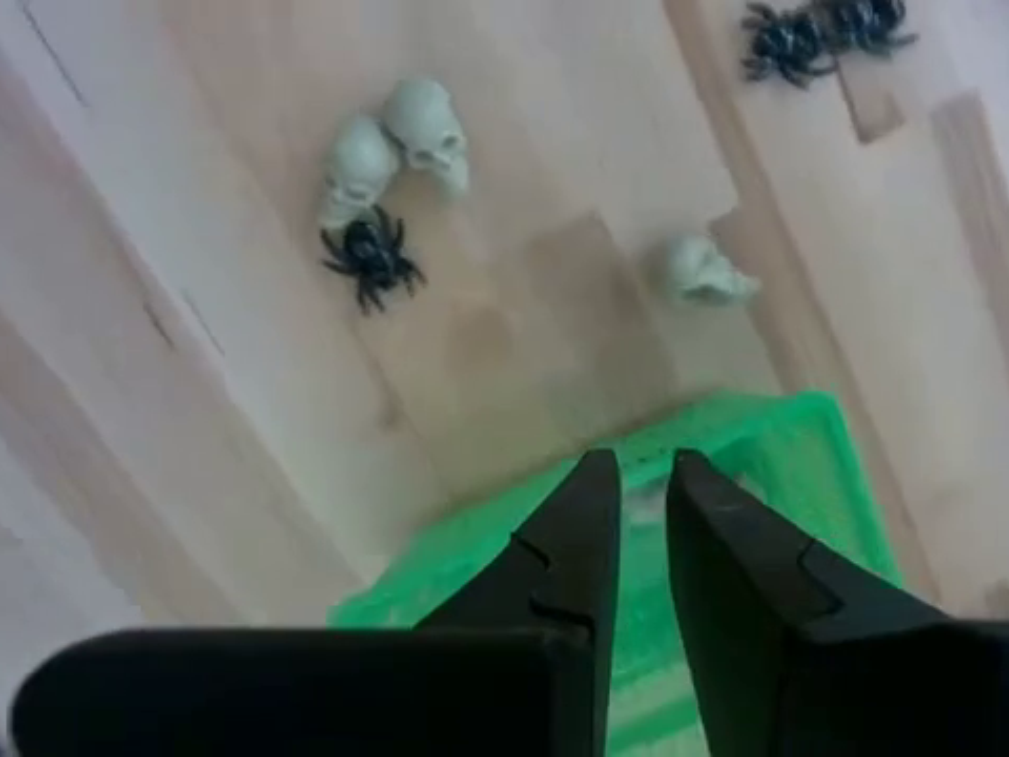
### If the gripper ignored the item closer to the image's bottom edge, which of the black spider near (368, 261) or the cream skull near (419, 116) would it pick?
The cream skull

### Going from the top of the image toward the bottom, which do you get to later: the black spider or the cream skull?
The black spider

